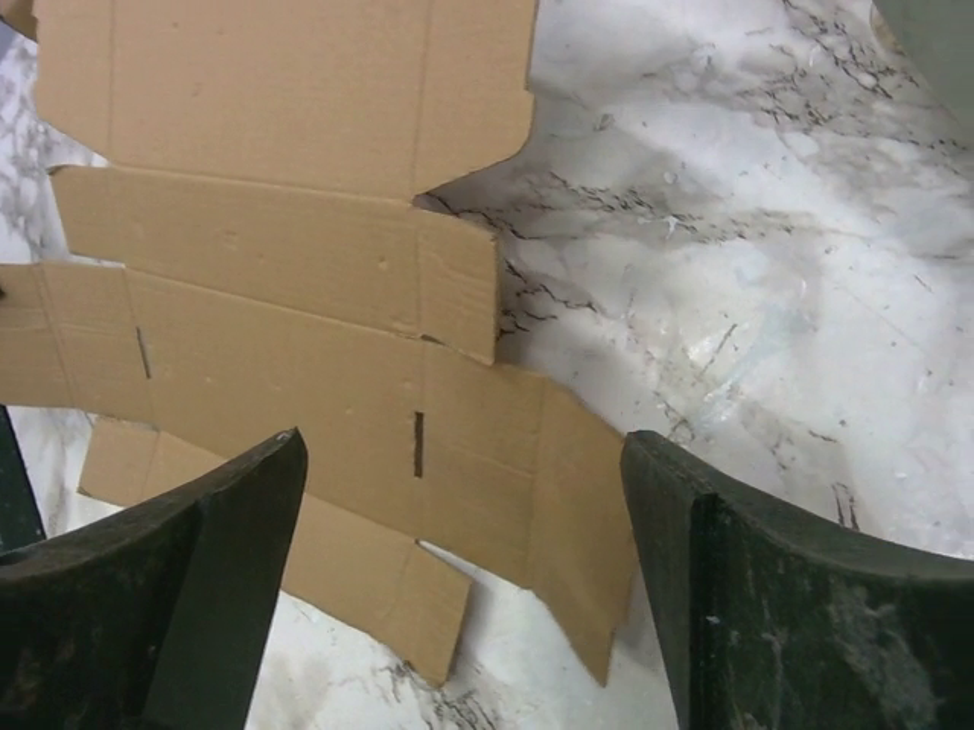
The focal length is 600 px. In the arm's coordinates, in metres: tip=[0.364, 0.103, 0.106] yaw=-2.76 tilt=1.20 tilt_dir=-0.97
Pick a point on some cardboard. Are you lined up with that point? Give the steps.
Cardboard: at (285, 295)
Spot straight below the gripper: (556, 463)
Error right in the image ≈ -0.107 m
Error up in the image ≈ 0.073 m
Image right, in the arm's axes = (cos(yaw), sin(yaw)) = (cos(-2.76), sin(-2.76)) = (-0.928, -0.372)
Image up, in the arm's axes = (-sin(yaw), cos(yaw)) = (0.372, -0.928)
Move = error right × image right + error up × image up = -0.107 × (-0.928, -0.372) + 0.073 × (0.372, -0.928) = (0.126, -0.028) m
Target = tip + move = (0.364, 0.103) + (0.126, -0.028) = (0.490, 0.075) m
Distance to move = √(0.126² + (-0.028)²) = 0.129 m
Lined up (within 0.02 m)? 0.129 ≥ 0.02, so no
